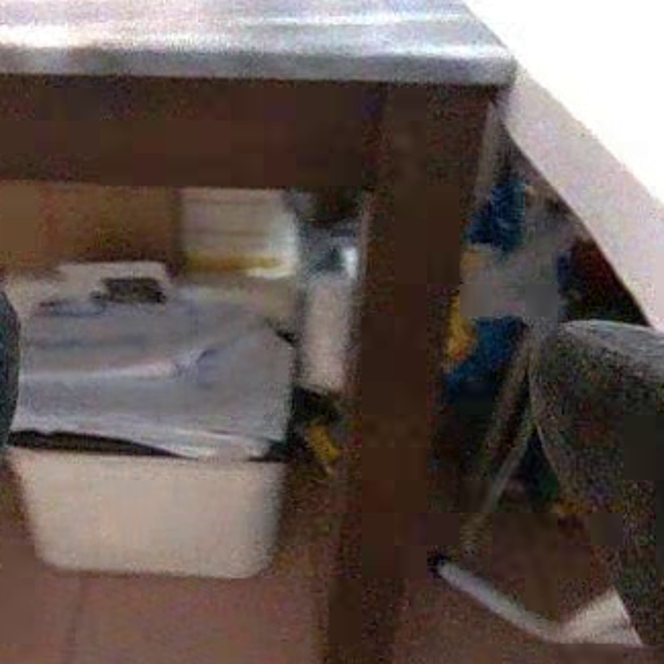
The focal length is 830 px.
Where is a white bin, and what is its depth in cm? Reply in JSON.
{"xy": [160, 487], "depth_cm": 91.9}
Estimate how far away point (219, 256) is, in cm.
108.7
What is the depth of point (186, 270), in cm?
108.8
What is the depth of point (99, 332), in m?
0.985
